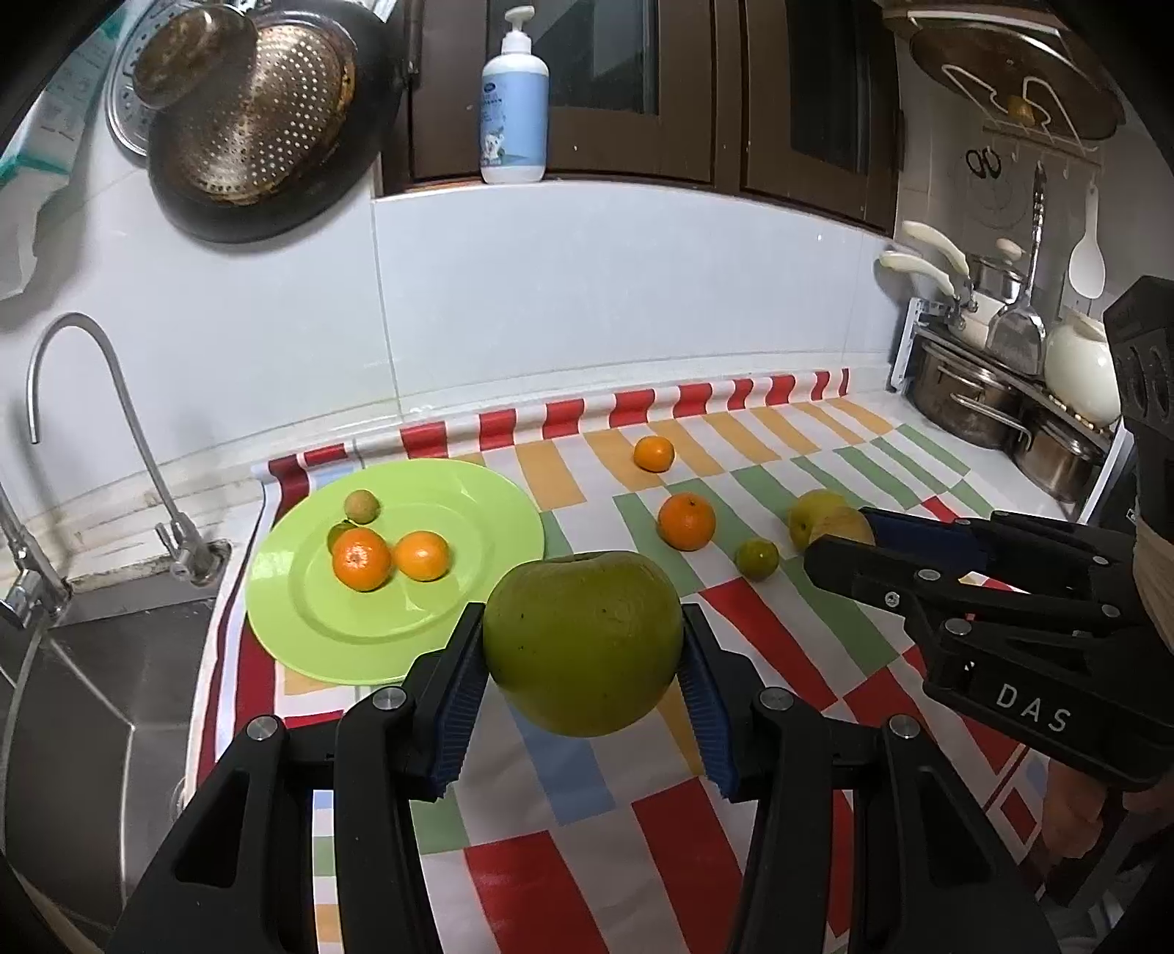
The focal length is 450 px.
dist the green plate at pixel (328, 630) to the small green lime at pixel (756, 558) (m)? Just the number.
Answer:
0.282
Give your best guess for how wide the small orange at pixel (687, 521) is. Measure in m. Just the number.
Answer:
0.041
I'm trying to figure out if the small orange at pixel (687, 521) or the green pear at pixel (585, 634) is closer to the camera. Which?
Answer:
green pear
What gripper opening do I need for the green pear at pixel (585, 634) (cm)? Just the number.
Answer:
4.6
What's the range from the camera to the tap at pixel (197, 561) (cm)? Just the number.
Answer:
28.9
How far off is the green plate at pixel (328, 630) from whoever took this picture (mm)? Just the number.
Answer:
243
